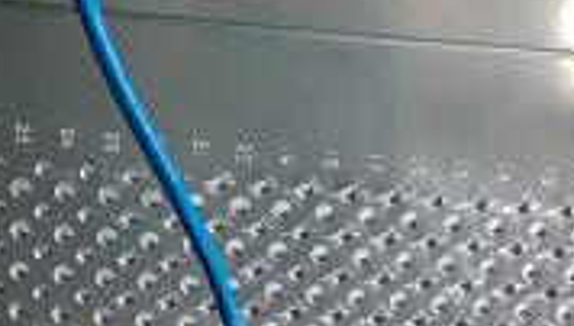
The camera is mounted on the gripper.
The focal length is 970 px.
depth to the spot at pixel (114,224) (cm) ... 44.6
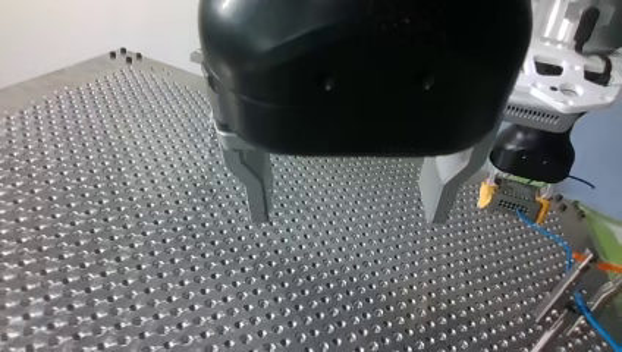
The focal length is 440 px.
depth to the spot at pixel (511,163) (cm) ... 42.4
